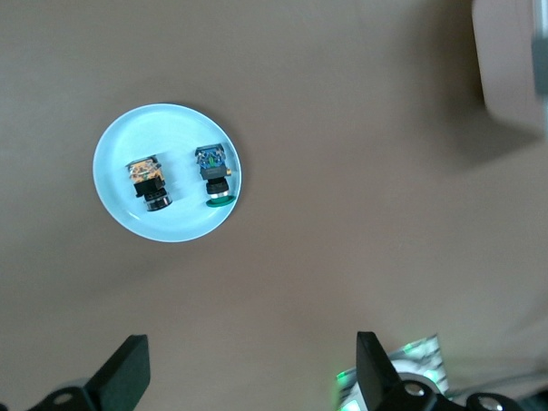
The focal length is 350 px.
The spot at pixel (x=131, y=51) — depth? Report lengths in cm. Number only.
41.4

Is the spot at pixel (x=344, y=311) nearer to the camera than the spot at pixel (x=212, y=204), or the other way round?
spot at pixel (x=212, y=204)

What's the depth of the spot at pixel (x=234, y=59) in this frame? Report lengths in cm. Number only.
43.1

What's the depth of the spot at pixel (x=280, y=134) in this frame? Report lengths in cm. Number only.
47.1

